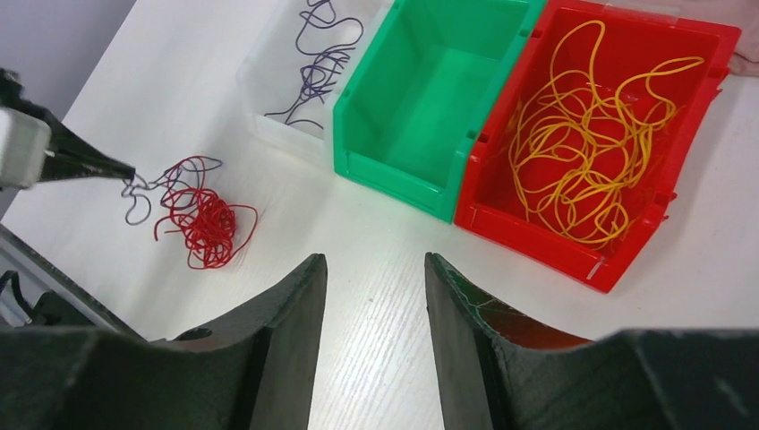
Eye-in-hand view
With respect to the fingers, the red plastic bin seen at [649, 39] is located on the right.
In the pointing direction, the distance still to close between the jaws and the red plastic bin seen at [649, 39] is 0.178 m.
